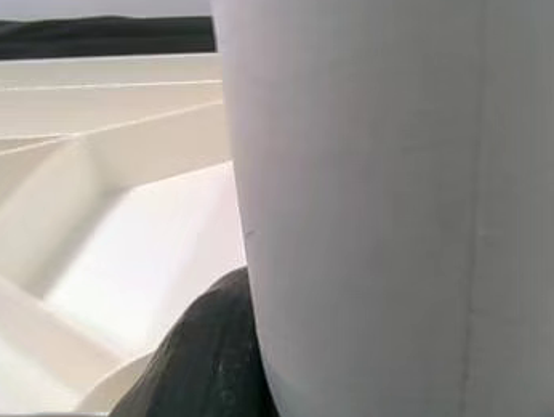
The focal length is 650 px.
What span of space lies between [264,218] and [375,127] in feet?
0.045

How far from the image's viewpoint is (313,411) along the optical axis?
62 millimetres

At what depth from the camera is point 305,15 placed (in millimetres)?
53

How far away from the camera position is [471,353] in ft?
0.180

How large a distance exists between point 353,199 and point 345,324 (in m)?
0.011

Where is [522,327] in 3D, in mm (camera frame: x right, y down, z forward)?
(22, 11, 55)

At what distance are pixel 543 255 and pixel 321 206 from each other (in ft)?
0.065

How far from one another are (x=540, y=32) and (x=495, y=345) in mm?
27

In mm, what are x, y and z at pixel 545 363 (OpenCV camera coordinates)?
(25, 14, 57)

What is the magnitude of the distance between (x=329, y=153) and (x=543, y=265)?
2.1 centimetres

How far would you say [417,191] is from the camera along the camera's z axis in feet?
0.170

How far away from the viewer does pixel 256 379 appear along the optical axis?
0.219 ft

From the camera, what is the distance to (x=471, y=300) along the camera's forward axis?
0.175 feet

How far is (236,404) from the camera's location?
2.45 inches

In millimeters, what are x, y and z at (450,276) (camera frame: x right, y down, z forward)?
(15, 6, 53)

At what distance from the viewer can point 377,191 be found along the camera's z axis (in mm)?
53

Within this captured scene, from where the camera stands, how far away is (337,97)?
53 millimetres
